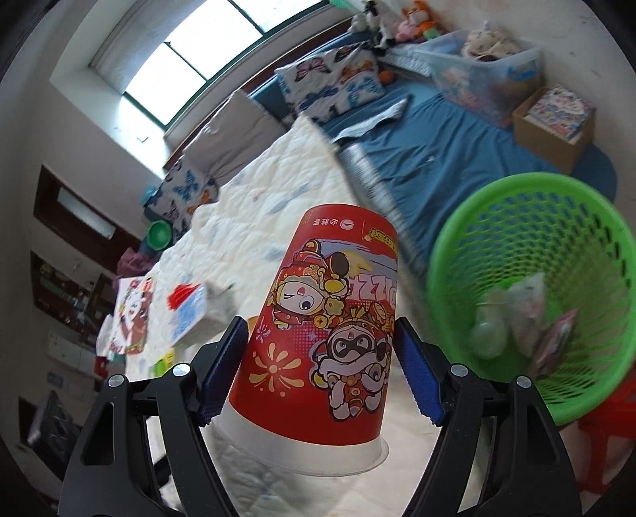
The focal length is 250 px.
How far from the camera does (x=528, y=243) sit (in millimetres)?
276

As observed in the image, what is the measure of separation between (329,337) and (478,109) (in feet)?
2.91

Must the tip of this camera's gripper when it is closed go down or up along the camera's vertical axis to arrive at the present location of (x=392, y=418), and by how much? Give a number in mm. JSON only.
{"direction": "down", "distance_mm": 94}

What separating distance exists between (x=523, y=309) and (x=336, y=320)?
35.7 cm

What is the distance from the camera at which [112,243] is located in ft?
6.97

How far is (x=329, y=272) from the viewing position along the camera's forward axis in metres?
0.11

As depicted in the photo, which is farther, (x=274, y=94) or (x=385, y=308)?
(x=274, y=94)

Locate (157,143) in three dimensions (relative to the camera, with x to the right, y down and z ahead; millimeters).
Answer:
(-1525, -1056, 1741)

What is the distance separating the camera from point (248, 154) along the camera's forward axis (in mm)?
1381

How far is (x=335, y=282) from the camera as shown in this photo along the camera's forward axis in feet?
0.34

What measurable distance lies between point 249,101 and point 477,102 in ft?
4.01

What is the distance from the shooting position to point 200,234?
0.55m

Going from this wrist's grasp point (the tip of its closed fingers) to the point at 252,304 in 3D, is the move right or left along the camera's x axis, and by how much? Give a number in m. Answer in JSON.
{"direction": "left", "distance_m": 0.093}

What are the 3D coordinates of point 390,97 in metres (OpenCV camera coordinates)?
(0.343, -0.781, 0.985)

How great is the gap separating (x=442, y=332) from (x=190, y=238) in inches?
23.96

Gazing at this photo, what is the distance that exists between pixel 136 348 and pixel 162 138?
2.20m

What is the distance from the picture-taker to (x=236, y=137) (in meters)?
1.32

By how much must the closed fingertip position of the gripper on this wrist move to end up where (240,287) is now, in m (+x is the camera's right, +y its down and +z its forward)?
(-0.121, 0.010, 0.225)

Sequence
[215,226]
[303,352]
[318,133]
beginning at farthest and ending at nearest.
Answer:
[215,226], [318,133], [303,352]

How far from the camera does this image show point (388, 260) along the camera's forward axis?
0.397ft

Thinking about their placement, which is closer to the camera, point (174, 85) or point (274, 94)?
point (274, 94)

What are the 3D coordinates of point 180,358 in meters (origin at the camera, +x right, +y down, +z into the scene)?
(-0.202, 0.148, 0.292)

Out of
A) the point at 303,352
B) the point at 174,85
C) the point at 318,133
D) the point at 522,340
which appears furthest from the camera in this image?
the point at 174,85

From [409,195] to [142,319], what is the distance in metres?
0.85

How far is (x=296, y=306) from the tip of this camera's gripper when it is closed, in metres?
0.04

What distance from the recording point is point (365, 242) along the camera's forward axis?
4.63 inches

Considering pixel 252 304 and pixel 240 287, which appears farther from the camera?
pixel 240 287
